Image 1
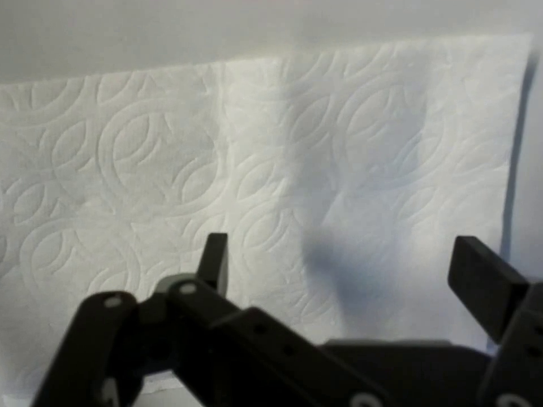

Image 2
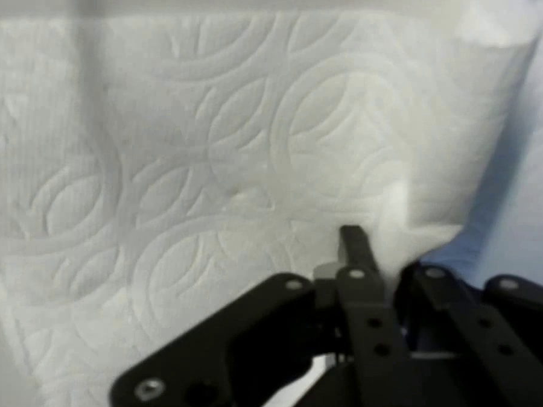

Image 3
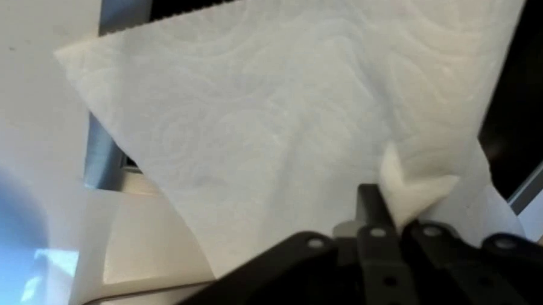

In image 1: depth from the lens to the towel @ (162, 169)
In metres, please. 0.189
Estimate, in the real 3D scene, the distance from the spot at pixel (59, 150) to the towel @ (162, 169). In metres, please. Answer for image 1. 0.045
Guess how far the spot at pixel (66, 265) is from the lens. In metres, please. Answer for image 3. 0.268
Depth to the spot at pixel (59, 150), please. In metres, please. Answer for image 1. 0.180
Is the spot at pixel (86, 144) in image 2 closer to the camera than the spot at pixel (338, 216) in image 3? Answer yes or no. yes
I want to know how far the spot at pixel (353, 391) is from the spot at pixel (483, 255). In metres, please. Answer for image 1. 0.089
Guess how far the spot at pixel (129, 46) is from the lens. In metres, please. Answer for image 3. 0.181
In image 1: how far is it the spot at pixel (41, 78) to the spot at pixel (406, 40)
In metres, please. 0.153
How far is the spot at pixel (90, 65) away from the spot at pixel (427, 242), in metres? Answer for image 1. 0.181
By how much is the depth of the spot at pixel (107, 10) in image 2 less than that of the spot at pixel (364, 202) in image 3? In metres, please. 0.027
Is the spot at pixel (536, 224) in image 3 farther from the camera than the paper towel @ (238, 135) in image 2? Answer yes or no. yes
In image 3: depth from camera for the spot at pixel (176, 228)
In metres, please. 0.262
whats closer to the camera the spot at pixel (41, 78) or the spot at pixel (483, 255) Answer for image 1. spot at pixel (483, 255)
